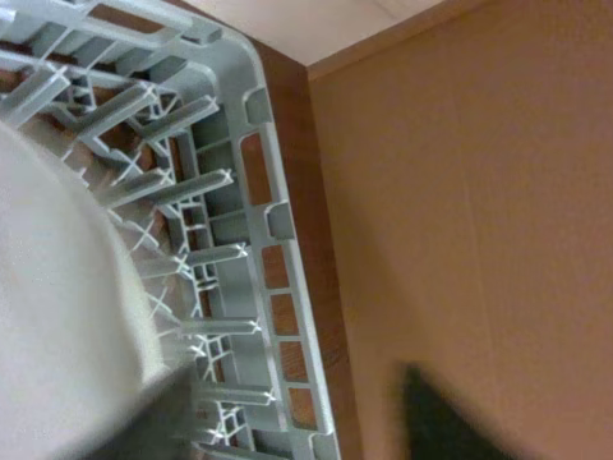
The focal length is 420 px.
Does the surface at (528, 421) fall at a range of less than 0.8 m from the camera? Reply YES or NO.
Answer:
YES
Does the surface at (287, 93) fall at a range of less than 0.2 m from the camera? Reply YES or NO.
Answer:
NO
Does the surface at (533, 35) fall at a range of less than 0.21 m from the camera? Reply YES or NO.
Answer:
NO
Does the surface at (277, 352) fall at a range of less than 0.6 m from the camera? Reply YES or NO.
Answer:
YES
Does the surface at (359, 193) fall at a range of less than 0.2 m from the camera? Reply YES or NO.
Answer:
NO
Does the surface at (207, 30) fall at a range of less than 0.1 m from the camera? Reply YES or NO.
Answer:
NO
